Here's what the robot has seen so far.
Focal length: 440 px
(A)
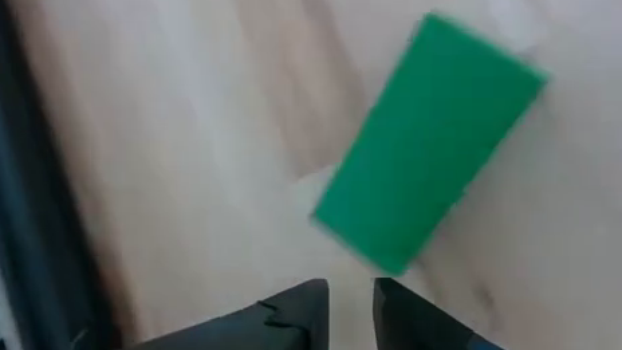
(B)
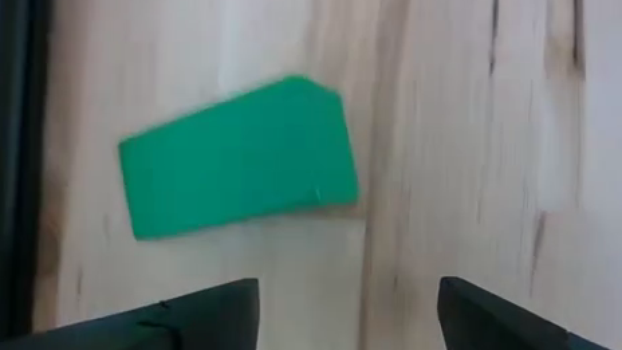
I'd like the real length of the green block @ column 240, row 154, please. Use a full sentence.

The estimate for the length of the green block @ column 240, row 154 is 6.2 cm.

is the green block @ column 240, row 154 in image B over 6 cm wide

No

